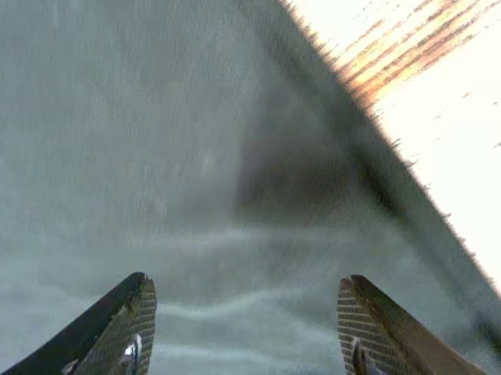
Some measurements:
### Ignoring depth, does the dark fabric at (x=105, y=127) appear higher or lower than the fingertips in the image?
The dark fabric at (x=105, y=127) is higher in the image.

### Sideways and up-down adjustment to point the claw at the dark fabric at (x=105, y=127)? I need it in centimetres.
Shift 5.0 cm left and 1.5 cm up.

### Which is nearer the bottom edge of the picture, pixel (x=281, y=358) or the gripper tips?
Pixel (x=281, y=358) is closer to the bottom edge than the gripper tips.

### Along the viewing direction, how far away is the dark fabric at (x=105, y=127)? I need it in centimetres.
That's 14.8 cm.

